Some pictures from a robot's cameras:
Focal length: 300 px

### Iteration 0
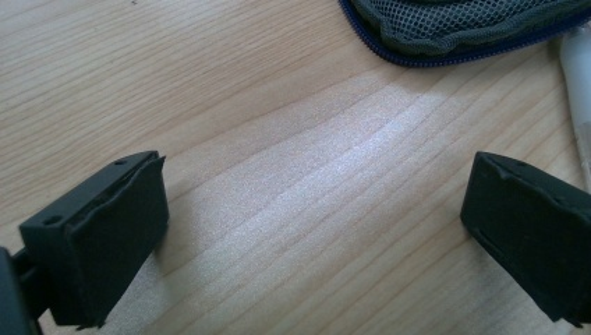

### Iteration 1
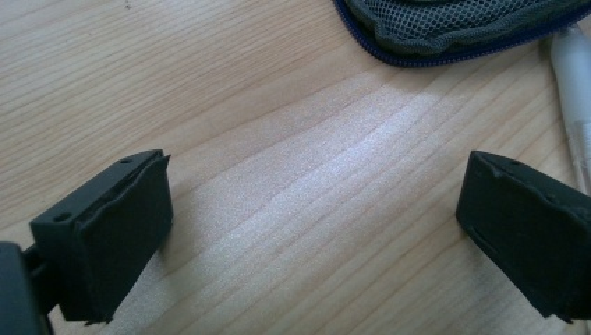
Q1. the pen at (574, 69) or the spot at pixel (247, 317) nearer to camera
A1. The spot at pixel (247, 317)

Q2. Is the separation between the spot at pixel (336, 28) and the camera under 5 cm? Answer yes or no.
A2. No

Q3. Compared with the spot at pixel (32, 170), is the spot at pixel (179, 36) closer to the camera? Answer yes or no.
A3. No

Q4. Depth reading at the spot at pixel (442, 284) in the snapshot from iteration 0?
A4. 9.0 cm

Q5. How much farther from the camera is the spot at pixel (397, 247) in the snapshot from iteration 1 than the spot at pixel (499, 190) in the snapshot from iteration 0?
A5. 2.1 cm

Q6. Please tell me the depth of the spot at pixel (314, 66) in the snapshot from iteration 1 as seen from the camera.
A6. 12.2 cm

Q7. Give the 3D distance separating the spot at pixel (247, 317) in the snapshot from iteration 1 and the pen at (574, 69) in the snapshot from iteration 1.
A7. 14.4 cm

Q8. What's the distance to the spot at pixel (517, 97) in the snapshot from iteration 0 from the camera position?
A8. 11.6 cm

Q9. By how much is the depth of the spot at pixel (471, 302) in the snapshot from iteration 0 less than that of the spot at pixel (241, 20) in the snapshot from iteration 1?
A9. 4.3 cm

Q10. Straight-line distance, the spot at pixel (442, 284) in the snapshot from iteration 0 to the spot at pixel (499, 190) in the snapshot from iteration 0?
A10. 3.4 cm

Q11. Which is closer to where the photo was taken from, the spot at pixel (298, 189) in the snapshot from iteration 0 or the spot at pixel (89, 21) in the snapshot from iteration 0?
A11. The spot at pixel (298, 189) in the snapshot from iteration 0

